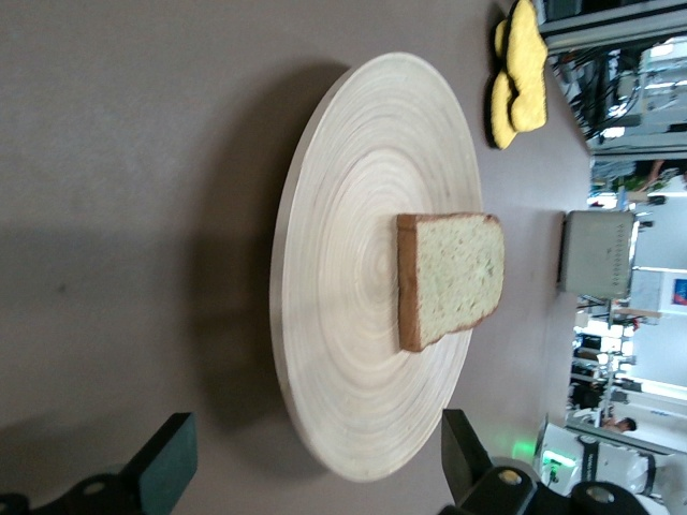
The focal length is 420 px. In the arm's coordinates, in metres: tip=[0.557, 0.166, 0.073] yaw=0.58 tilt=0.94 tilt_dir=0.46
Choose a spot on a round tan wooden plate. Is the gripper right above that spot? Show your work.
Round tan wooden plate: pixel (384, 150)
Spot straight below the gripper: (202, 370)
Gap right in the picture: about 0.161 m
Gap up in the picture: about 0.114 m
Picture right, in the arm's axes = (cos(yaw), sin(yaw)) = (cos(0.58), sin(0.58)) = (0.836, 0.548)
Picture up, in the arm's axes = (-sin(yaw), cos(yaw)) = (-0.548, 0.836)
Move = gap right * picture right + gap up * picture up = 0.161 * (0.836, 0.548) + 0.114 * (-0.548, 0.836) = (0.072, 0.184) m
New position = tip + move = (0.557, 0.166) + (0.072, 0.184) = (0.629, 0.350) m
Distance to move = sqrt(0.072^2 + 0.184^2) = 0.198 m
Lined up (within 0.02 m)? 0.198 >= 0.02, so no
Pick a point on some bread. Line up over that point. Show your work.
Bread: pixel (449, 252)
Spot straight below the gripper: (202, 370)
Gap right in the picture: about 0.232 m
Gap up in the picture: about 0.030 m
Picture right, in the arm's axes = (cos(yaw), sin(yaw)) = (cos(0.58), sin(0.58)) = (0.836, 0.548)
Picture up, in the arm's axes = (-sin(yaw), cos(yaw)) = (-0.548, 0.836)
Move = gap right * picture right + gap up * picture up = 0.232 * (0.836, 0.548) + 0.030 * (-0.548, 0.836) = (0.178, 0.152) m
New position = tip + move = (0.557, 0.166) + (0.178, 0.152) = (0.735, 0.318) m
Distance to move = sqrt(0.178^2 + 0.152^2) = 0.234 m
Already lined up (within 0.02 m)? 0.234 >= 0.02, so no
